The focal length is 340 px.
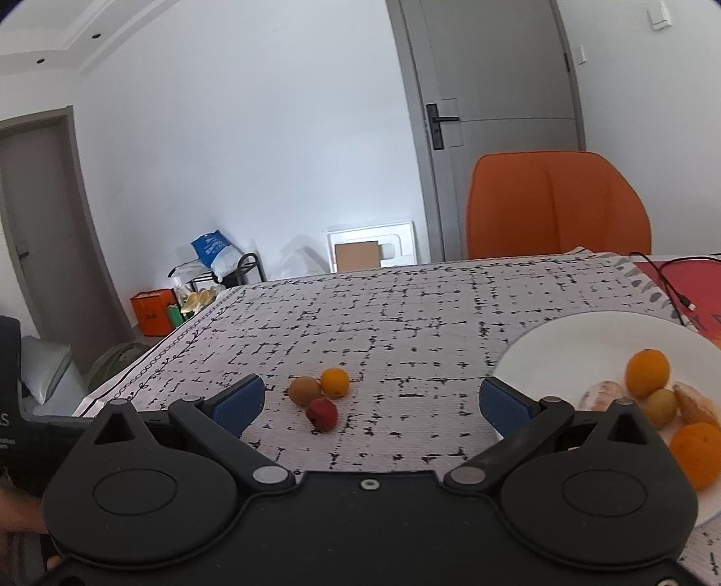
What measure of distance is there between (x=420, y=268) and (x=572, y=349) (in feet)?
1.00

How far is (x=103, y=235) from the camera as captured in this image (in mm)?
1995

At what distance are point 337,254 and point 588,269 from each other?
4.928 feet

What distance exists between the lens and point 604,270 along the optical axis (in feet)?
1.23

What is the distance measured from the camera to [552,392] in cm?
21.1

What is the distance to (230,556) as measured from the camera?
0.04 m

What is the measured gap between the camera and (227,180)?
178.4 centimetres

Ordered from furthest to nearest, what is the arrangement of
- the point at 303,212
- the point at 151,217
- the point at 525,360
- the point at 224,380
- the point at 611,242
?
the point at 151,217
the point at 303,212
the point at 611,242
the point at 224,380
the point at 525,360

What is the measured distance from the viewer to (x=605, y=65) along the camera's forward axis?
0.86m

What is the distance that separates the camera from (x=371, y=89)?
4.709ft

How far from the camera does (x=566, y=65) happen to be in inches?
45.80

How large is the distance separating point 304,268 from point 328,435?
1.52m

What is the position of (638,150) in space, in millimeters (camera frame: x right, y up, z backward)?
(995, 546, -861)

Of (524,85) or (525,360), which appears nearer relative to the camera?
(525,360)

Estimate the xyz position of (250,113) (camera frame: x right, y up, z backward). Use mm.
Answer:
(-668, 1022, -1585)

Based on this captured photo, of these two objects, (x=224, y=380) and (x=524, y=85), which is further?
(x=524, y=85)

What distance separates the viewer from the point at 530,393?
208mm

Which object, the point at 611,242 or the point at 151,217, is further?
the point at 151,217

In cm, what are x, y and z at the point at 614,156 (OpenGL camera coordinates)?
(104.0, 60.4, -106.0)

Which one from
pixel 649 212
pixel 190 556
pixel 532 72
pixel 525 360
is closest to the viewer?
pixel 190 556

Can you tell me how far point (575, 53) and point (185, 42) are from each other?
222.1 centimetres

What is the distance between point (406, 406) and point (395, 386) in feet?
0.09

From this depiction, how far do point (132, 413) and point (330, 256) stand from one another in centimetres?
178.8
